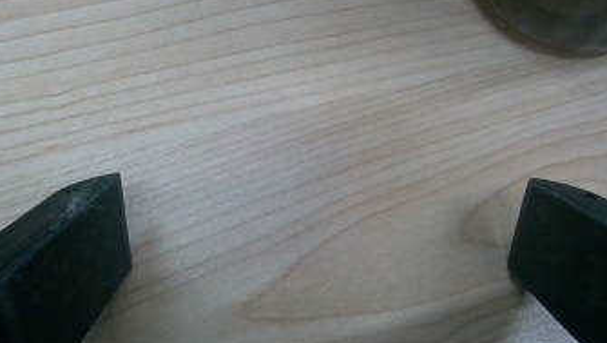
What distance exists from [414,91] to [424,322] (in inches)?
2.60

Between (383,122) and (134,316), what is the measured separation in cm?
8.3

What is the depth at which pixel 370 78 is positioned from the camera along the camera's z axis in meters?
0.12

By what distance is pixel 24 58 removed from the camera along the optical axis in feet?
0.39

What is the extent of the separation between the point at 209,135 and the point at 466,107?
0.250 feet

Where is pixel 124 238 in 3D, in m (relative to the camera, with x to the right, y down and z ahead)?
(-0.039, 0.015, 0.083)

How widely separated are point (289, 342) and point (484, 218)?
0.194ft

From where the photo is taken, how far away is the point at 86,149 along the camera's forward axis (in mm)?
107

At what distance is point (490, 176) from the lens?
0.11m

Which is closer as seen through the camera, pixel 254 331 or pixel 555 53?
pixel 254 331

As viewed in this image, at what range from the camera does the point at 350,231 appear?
10.1 centimetres

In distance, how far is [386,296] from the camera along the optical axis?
95 millimetres

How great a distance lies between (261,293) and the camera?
93 mm

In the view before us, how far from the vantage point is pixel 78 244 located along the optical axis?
6.8cm

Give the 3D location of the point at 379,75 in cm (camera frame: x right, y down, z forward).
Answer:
(2.3, -3.0, 12.3)

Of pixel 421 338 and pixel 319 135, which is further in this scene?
pixel 319 135

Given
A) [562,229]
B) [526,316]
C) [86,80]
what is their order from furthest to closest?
[86,80] → [526,316] → [562,229]

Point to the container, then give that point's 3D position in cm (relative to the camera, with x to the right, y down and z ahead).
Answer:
(571, 0), at (7.5, -4.8, 11.5)
